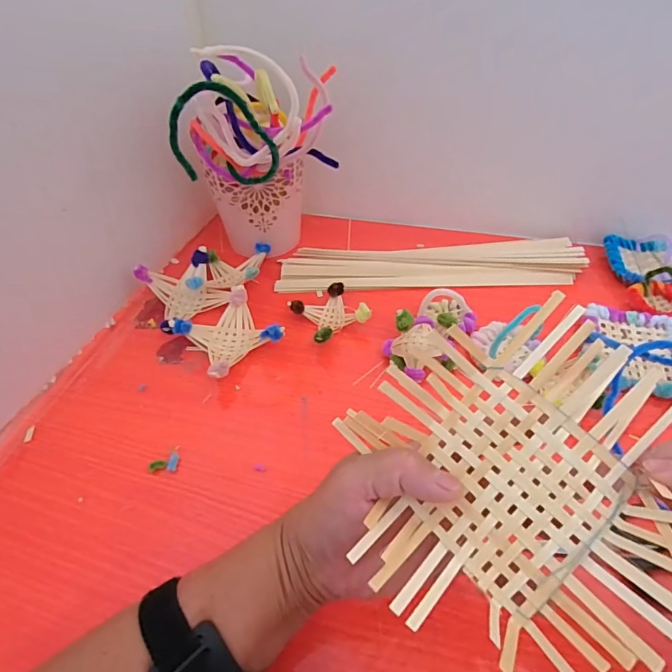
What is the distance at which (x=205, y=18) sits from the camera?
0.509 meters

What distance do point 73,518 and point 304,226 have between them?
418 mm

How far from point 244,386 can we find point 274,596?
0.717ft

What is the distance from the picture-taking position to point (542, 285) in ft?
1.685

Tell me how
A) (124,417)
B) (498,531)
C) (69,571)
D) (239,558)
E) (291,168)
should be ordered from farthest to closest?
(291,168) → (124,417) → (69,571) → (239,558) → (498,531)

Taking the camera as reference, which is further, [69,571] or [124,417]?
[124,417]

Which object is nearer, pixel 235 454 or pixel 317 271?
pixel 235 454

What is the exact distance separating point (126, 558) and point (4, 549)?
91 millimetres

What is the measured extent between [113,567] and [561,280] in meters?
0.513

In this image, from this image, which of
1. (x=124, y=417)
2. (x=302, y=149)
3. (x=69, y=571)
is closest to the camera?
(x=69, y=571)

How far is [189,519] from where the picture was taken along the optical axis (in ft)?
1.101

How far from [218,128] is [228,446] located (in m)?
0.303

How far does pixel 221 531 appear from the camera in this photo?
329 mm

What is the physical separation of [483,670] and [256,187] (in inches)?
17.91

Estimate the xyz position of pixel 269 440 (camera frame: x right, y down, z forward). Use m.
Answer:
(-0.057, 0.089, 0.381)

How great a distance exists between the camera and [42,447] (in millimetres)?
384

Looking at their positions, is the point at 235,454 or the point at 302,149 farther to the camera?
the point at 302,149

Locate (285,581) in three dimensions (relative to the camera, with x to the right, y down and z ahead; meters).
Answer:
(-0.027, 0.130, 0.236)

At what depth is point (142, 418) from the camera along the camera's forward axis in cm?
40.2

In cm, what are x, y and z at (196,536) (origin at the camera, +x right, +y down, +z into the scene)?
(-10.2, 14.7, 32.7)

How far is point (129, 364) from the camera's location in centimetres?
44.6

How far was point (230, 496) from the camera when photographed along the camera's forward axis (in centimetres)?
34.9

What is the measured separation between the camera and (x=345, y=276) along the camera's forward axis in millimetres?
526
